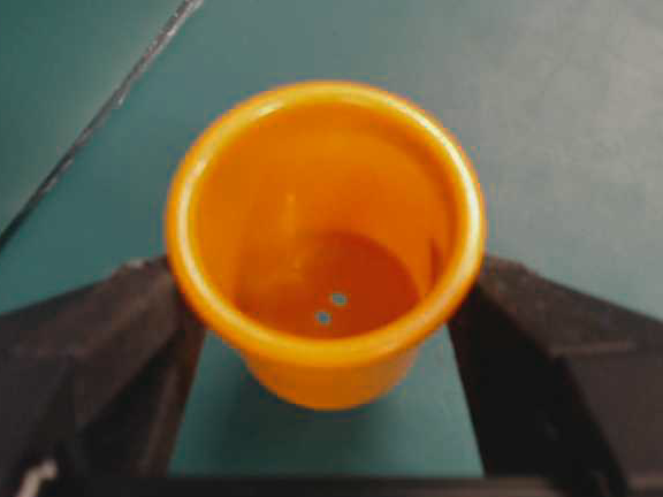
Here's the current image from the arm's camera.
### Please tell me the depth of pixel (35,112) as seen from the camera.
approx. 0.264 m

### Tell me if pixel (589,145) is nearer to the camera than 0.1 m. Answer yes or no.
no

